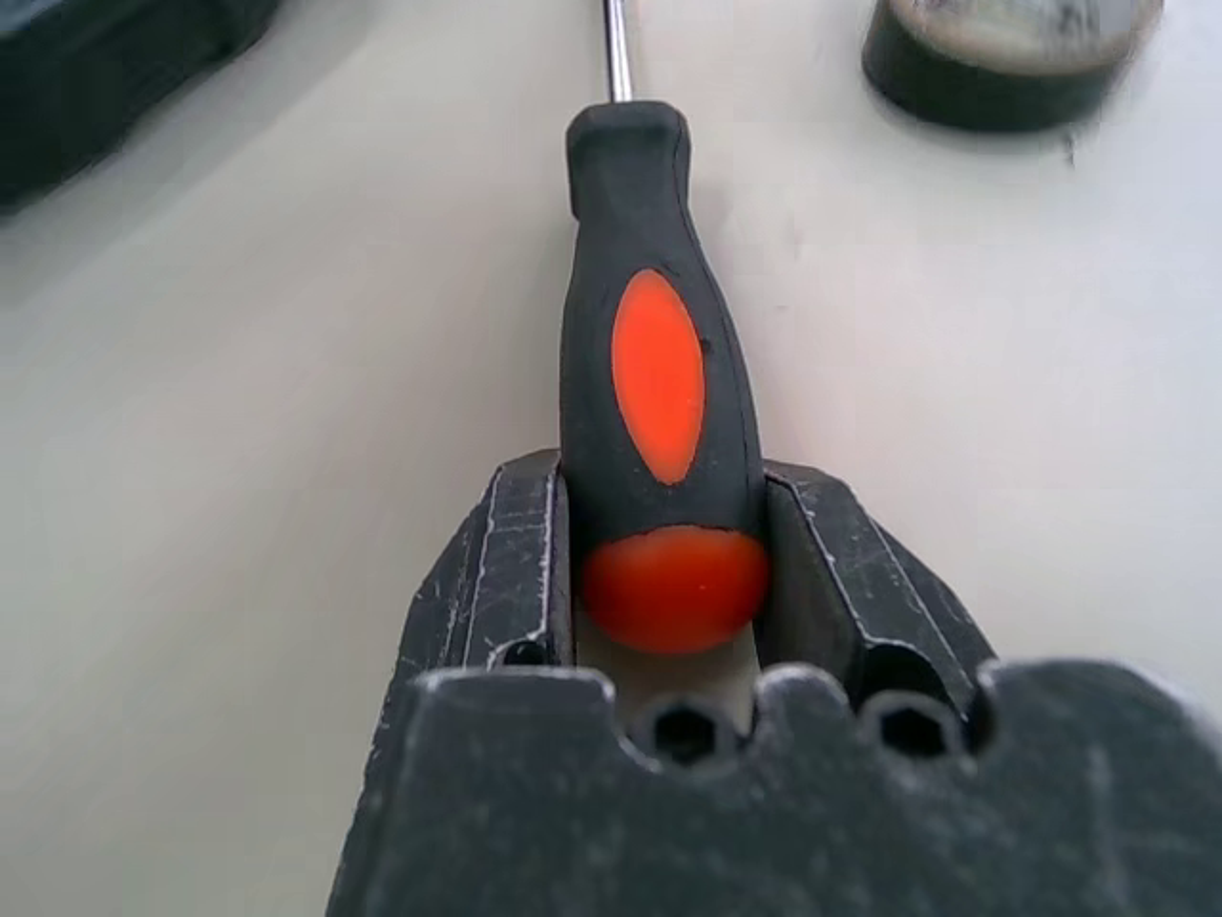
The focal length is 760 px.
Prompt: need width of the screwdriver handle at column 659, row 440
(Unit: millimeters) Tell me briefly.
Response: The screwdriver handle at column 659, row 440 measures 22 millimeters across.

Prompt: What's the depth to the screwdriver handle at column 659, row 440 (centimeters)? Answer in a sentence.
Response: From where the picture was taken, the screwdriver handle at column 659, row 440 is about 8.5 centimeters away.

